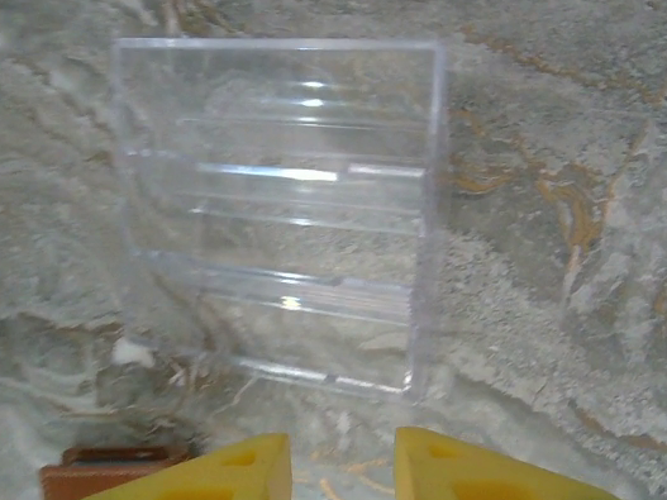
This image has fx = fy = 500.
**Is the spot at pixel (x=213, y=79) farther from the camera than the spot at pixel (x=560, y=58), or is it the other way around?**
The spot at pixel (x=213, y=79) sits farther back.

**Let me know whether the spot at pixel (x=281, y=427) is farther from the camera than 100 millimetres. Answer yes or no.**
Yes

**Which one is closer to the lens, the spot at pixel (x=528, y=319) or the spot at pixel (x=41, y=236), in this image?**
The spot at pixel (x=528, y=319) is in front.

